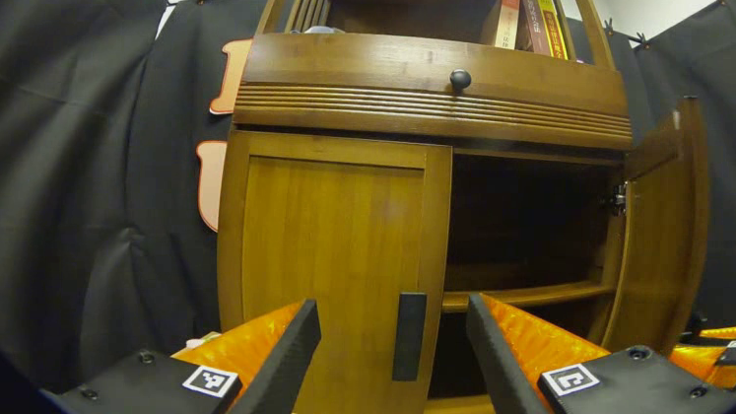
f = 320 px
Seen from the camera, the spot at (309, 304) lies at a depth of 0.159 m.
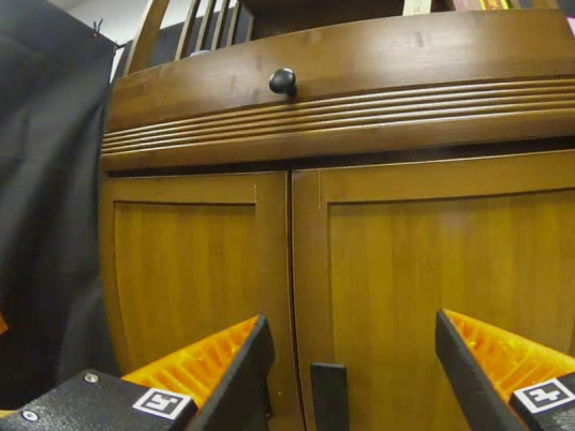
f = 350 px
Seen from the camera, the spot at (381, 257) lies at a depth of 0.280 m.
